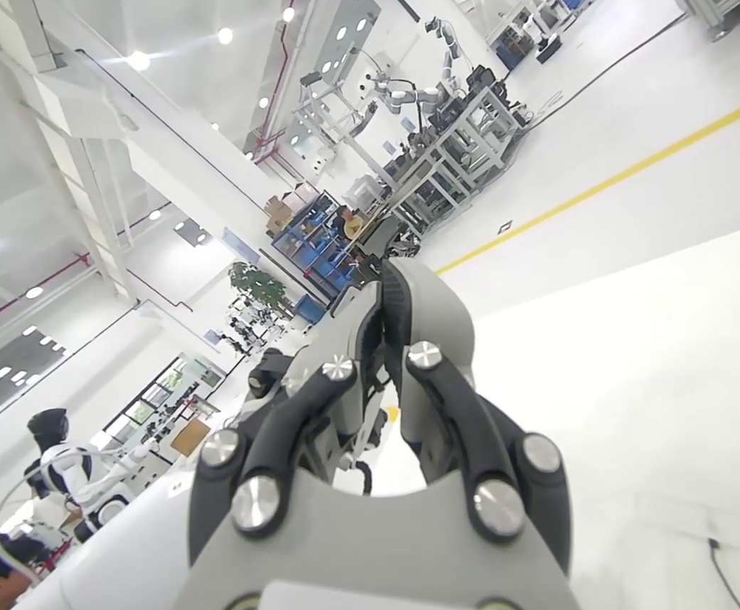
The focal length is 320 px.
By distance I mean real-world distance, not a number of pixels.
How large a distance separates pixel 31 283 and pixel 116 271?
3.874 ft

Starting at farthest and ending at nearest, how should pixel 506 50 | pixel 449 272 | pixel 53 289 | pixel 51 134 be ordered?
pixel 53 289 > pixel 506 50 > pixel 51 134 > pixel 449 272

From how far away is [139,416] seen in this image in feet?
18.50

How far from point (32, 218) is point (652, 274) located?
23.819 ft

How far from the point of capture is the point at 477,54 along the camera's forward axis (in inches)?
194.94

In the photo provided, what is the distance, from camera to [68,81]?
3769 millimetres

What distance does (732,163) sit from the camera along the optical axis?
3.877 feet

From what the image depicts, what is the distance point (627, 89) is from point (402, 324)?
11.409 ft

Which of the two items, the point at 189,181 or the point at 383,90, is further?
the point at 189,181

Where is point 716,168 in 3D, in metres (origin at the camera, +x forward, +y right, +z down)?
(1.228, 1.439, -0.566)

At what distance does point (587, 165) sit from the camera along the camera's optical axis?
2.08 meters

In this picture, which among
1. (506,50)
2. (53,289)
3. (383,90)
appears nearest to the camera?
(383,90)

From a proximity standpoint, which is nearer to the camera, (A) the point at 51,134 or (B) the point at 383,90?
(B) the point at 383,90

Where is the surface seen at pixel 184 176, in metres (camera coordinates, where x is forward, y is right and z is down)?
(4.449, -2.611, -1.830)

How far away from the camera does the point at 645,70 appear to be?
90.36 inches

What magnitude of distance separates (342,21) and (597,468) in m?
7.25

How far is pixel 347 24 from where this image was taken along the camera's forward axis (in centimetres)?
529.3

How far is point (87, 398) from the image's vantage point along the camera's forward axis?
5.75 metres

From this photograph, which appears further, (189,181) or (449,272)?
(189,181)

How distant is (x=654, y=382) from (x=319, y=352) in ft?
1.14

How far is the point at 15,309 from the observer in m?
5.48

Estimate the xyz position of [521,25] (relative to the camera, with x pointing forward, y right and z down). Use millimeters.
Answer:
(4817, 2515, -4637)

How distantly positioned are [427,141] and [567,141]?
1510 millimetres
